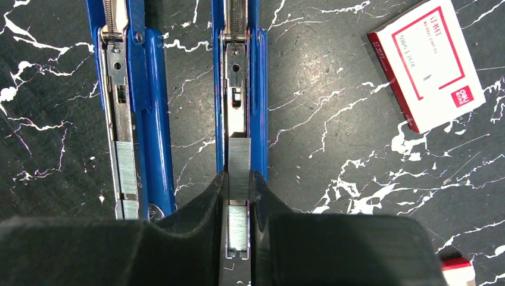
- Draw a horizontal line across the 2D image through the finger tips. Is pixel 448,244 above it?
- No.
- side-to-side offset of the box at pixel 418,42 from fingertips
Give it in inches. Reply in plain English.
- The sideways correction needed to align the end effector with the box at pixel 418,42 is 3.9 in to the right.
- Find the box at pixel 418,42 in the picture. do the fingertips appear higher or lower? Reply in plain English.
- The fingertips are lower in the picture.
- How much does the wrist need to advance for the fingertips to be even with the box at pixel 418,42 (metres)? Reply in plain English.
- Moving straight along its axis, the tool tip reaches the level of the box at pixel 418,42 after 0.050 m.
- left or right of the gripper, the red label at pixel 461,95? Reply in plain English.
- From the hand's current position, the red label at pixel 461,95 is to the right.
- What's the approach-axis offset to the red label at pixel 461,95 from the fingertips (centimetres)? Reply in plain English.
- The forward offset of the red label at pixel 461,95 from the gripper's fingertips along the tool axis is 3.3 cm.
